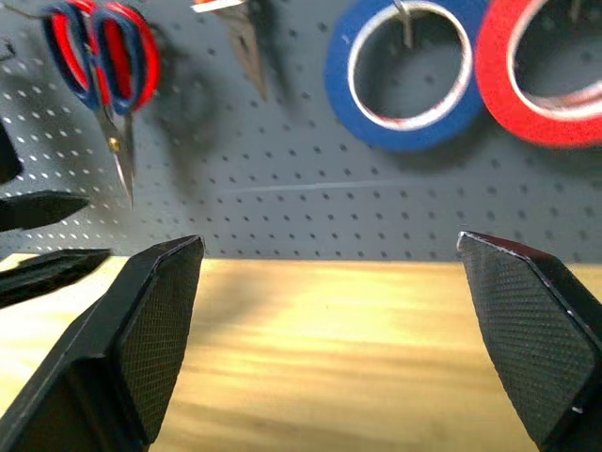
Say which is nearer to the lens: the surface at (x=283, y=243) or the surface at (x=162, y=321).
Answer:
surface at (x=162, y=321)
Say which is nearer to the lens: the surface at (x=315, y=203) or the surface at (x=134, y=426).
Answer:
surface at (x=134, y=426)
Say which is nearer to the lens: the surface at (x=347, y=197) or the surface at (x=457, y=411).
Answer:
surface at (x=457, y=411)
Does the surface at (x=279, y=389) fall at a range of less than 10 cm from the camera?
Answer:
no
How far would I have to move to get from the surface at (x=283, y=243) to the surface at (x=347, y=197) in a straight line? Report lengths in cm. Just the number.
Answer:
10.8
